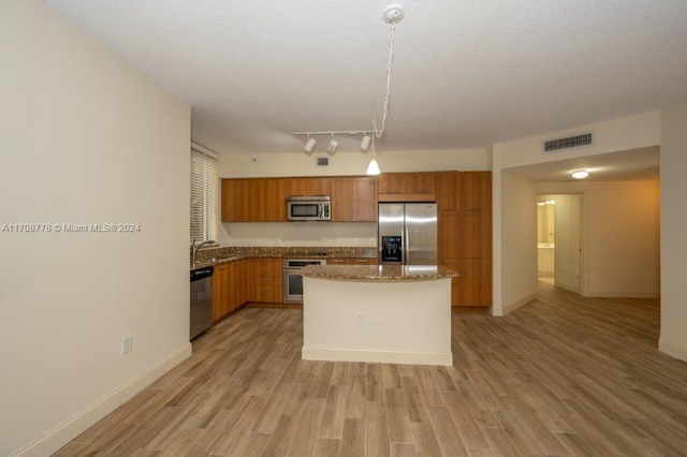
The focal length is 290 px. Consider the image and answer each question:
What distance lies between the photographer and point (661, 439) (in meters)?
1.88

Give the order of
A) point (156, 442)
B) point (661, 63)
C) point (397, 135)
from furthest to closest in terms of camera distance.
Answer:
point (397, 135)
point (661, 63)
point (156, 442)

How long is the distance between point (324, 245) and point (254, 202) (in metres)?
1.49

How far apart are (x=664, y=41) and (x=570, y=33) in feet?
2.38

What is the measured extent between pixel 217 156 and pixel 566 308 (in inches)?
262

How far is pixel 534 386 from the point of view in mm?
2494

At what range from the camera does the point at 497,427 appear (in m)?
1.99

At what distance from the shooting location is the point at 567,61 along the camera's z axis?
2.29m

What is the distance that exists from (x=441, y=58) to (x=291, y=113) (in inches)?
68.9

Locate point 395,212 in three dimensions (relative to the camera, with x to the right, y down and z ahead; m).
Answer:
(0.85, -0.25, 4.75)

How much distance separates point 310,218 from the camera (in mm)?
5062

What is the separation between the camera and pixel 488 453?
176 cm

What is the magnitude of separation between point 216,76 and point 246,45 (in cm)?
61

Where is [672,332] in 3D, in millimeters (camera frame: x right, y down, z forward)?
(3539, 1114, 3133)

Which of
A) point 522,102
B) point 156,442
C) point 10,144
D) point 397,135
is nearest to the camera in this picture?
point 10,144

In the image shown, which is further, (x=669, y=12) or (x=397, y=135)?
(x=397, y=135)

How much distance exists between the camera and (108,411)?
2.15 metres

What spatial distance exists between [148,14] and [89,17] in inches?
15.8

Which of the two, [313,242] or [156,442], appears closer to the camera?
[156,442]

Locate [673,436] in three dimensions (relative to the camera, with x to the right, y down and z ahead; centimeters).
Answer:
(217, 137, 192)

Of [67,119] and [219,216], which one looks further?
[219,216]

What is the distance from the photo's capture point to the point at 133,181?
2412 millimetres

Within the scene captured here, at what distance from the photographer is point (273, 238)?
5539 millimetres
